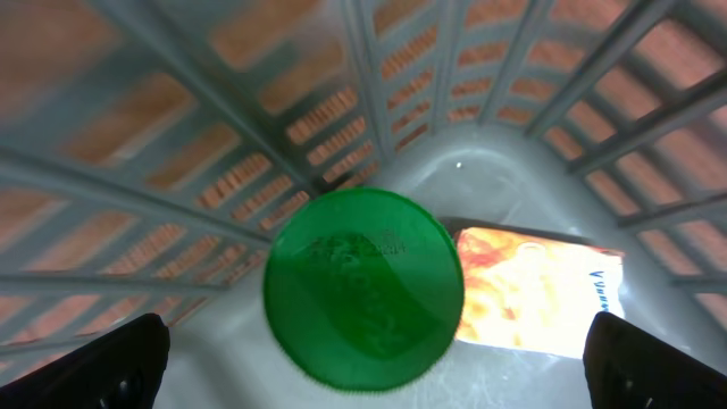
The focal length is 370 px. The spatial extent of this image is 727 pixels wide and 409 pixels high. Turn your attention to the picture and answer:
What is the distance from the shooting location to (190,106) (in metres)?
0.083

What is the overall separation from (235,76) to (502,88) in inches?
4.71

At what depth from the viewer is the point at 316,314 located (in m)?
0.118

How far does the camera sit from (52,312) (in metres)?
0.114

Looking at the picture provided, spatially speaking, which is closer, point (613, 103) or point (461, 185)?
point (613, 103)

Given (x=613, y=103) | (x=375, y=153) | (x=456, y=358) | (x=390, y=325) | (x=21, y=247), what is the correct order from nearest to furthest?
(x=21, y=247)
(x=390, y=325)
(x=613, y=103)
(x=375, y=153)
(x=456, y=358)

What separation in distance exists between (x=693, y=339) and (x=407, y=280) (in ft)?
0.535

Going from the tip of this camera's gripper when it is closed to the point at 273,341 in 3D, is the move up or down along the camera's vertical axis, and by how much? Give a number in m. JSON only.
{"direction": "down", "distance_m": 0.040}

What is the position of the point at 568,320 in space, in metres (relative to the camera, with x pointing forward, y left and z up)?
(0.165, -0.092, -0.052)

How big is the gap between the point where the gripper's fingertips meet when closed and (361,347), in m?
0.022

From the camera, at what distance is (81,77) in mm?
63

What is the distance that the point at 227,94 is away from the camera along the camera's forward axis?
0.286 ft

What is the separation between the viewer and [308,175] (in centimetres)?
14.7

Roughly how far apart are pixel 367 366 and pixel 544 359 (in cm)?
12.1

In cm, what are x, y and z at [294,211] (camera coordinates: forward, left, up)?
(16.8, 3.2, -0.3)

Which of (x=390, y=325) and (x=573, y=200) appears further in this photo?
(x=573, y=200)

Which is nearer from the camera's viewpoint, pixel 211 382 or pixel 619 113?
pixel 619 113

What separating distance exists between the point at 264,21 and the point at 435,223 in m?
0.077

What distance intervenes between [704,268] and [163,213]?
208mm

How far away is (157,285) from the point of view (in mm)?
143

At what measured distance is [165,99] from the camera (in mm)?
77

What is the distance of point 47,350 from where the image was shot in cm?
13.0

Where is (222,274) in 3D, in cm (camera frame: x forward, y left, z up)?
(17.3, 6.7, -3.2)

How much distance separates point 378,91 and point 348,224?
0.047m

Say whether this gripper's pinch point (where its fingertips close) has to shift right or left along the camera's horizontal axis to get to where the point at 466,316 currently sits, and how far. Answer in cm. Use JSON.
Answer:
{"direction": "right", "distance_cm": 4.8}

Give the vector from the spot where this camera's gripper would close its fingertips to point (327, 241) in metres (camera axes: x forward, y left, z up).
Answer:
(0.027, 0.011, 0.022)

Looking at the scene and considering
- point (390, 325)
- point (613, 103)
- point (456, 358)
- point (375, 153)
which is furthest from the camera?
point (456, 358)
